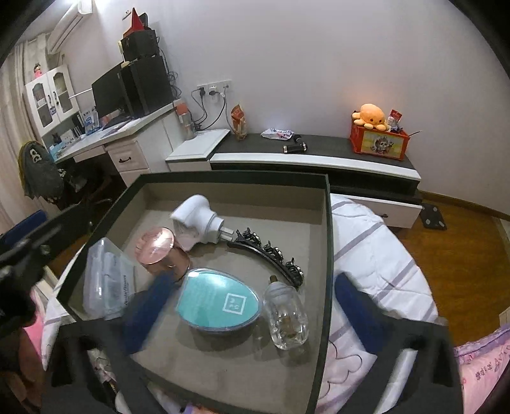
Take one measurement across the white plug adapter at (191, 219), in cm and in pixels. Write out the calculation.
Physical size ≈ 5.5 cm
Edges: (179, 205), (210, 242)
Size in pixels = √((210 − 179)² + (242 − 205)²) = 48 px
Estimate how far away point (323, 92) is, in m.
0.916
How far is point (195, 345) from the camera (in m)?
0.149
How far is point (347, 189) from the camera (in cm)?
90.3
